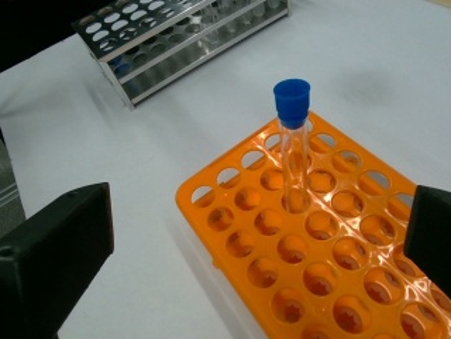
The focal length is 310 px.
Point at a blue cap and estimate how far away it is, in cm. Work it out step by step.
Location: (292, 89)
Edges: (291, 79), (291, 129)
Size in pixels = 129 - 79 = 50 px
Real size ≈ 2.2 cm
Depth = focal length × real size / size in pixels = 310 × 2.2 / 50 = 13.6 cm
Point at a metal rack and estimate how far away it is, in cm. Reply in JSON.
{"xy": [151, 38], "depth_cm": 33.6}
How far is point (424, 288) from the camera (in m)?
0.15
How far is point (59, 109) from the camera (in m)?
0.39
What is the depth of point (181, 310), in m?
0.22
